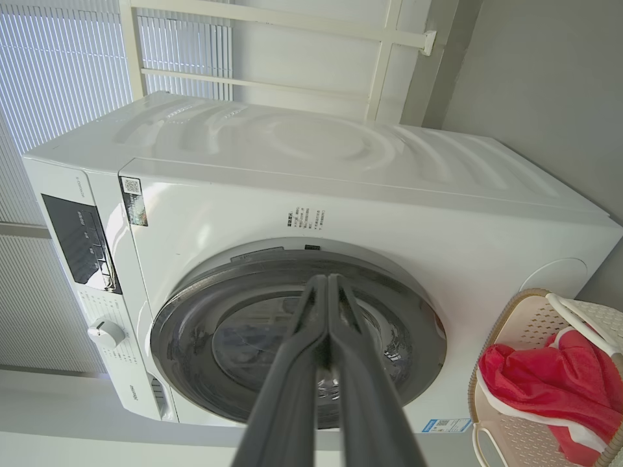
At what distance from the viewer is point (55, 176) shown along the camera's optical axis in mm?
420

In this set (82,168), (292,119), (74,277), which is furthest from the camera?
(292,119)

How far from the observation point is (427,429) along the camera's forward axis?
65.9cm

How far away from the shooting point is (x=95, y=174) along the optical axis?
41.2cm

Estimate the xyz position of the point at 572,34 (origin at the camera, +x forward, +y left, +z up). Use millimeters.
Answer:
(637, -522, 399)

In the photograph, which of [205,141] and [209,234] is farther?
[205,141]

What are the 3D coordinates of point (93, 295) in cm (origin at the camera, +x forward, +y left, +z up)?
(53.0, 36.9, -10.5)

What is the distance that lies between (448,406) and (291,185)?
0.55 metres

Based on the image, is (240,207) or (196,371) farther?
(196,371)

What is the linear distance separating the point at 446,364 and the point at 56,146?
2.312 ft

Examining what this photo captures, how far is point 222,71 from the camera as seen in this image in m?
1.18

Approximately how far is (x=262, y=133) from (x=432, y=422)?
68.5 centimetres

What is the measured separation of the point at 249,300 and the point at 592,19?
799 mm

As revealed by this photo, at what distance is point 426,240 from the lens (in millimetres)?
434

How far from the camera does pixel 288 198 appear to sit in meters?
0.42

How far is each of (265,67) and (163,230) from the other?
3.263ft

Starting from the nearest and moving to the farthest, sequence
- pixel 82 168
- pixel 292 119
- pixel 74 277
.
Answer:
pixel 82 168 < pixel 74 277 < pixel 292 119

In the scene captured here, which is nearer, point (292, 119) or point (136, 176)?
point (136, 176)

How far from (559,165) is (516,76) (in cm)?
31.7

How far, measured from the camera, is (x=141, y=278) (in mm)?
491

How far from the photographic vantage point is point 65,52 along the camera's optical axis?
3.589ft

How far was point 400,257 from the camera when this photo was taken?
0.45m

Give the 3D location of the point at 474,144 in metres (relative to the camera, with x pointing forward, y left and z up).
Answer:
(0.741, -0.372, 0.203)
